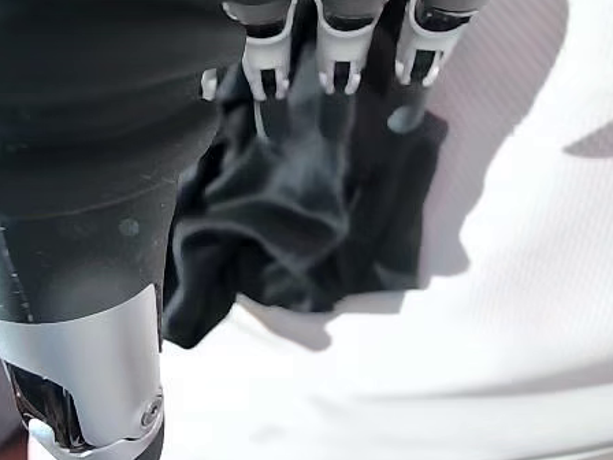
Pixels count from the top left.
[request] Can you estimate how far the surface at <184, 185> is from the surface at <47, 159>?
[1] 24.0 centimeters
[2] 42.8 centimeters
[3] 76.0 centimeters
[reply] 1
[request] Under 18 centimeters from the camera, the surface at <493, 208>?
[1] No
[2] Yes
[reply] 1
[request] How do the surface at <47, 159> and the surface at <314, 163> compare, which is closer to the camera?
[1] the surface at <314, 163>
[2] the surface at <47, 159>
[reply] 2
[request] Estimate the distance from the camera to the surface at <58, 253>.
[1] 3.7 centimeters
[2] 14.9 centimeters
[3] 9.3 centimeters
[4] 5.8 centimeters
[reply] 4
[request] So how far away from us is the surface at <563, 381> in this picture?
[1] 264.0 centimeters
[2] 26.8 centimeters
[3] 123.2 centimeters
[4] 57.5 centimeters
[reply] 2
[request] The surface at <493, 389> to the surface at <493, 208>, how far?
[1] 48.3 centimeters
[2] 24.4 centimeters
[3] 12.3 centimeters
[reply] 3
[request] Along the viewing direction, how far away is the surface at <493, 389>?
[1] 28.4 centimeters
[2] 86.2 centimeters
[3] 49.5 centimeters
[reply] 1
